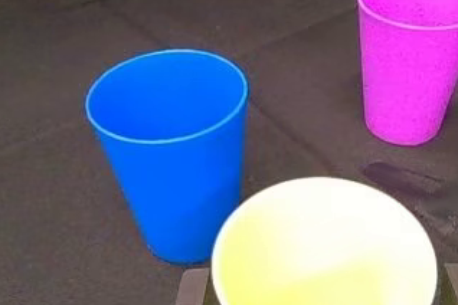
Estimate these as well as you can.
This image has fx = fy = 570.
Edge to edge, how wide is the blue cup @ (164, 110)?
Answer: Around 2.1 inches, I'd say.
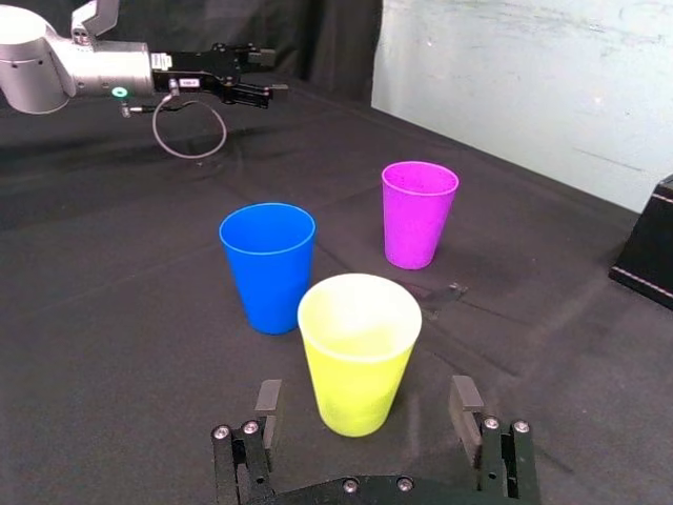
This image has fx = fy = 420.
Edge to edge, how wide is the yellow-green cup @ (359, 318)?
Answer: Around 2.2 inches, I'd say.
